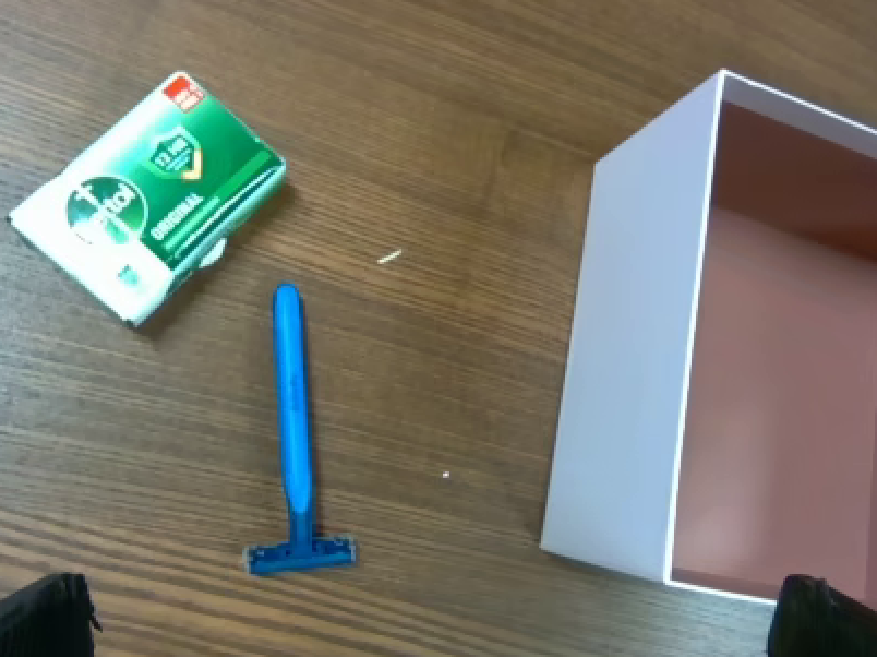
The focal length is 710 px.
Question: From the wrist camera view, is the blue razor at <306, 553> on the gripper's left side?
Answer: Yes

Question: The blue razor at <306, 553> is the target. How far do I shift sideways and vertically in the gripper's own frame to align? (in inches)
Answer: Left by 2.0 inches, down by 4.6 inches

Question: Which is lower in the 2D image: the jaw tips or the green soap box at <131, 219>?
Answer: The jaw tips

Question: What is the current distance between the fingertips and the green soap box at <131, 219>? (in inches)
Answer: ~8.3 inches

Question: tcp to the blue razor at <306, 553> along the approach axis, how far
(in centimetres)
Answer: ~14.4 centimetres

